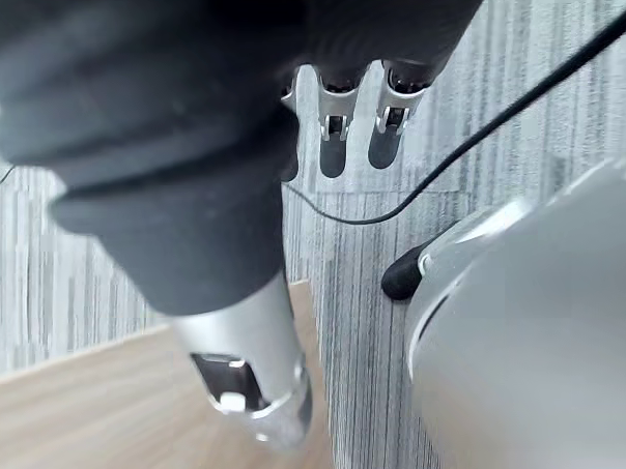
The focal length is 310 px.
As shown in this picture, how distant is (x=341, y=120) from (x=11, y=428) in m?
0.241

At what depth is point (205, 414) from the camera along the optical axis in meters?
0.296

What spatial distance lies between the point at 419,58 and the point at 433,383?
15.0cm

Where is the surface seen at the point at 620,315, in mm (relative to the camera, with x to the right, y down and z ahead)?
(87, 23, 91)

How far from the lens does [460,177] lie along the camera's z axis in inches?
22.43

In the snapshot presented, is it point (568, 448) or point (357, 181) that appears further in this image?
point (357, 181)

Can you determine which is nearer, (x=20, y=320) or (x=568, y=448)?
(x=568, y=448)

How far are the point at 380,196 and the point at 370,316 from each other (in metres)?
0.234

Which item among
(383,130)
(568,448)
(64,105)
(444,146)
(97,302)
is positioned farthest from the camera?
(97,302)

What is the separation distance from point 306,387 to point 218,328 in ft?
0.108

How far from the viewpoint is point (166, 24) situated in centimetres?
4.4

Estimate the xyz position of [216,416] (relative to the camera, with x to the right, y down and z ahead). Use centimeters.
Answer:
(-9.9, 18.6, 30.9)

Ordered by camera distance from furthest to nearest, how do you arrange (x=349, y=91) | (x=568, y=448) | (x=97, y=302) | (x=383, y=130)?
(x=97, y=302)
(x=383, y=130)
(x=349, y=91)
(x=568, y=448)

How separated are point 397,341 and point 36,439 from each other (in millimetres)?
540

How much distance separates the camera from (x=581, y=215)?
13.1 cm

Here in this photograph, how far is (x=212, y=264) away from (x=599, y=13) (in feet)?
2.430

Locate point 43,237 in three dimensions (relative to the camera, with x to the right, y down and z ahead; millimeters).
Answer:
(-833, 9, 927)

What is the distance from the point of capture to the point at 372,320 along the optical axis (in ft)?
2.007

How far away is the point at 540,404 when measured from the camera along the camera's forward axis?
10.4 centimetres

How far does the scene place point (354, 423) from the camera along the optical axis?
0.616 meters

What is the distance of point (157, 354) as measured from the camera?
253 mm

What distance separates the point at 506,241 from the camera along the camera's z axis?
158 mm

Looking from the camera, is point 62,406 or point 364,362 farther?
point 364,362
